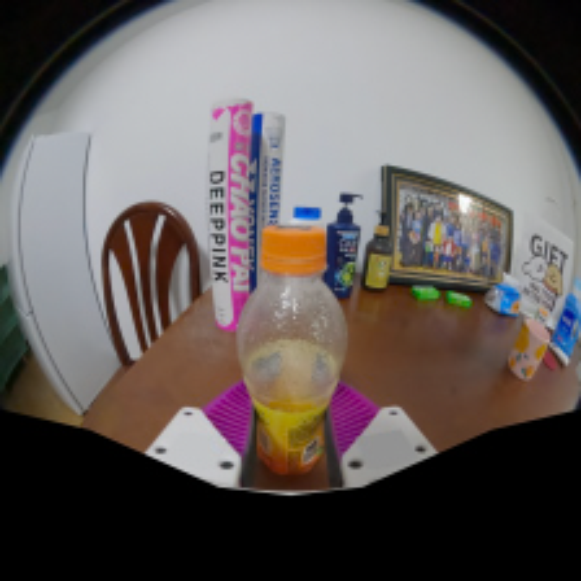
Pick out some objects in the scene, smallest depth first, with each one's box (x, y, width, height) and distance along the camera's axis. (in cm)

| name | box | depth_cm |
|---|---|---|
| pink and white tube | [208, 99, 46, 233] | 25.4 |
| blue and white tube | [249, 112, 36, 178] | 33.7 |
| dark blue pump bottle | [324, 192, 39, 106] | 46.9 |
| green plastic packet | [446, 290, 26, 19] | 51.4 |
| green plastic packet | [412, 285, 29, 16] | 54.5 |
| amber pump bottle | [361, 213, 31, 77] | 55.6 |
| brown wooden chair | [101, 202, 99, 164] | 58.1 |
| framed group photo | [381, 166, 133, 124] | 58.6 |

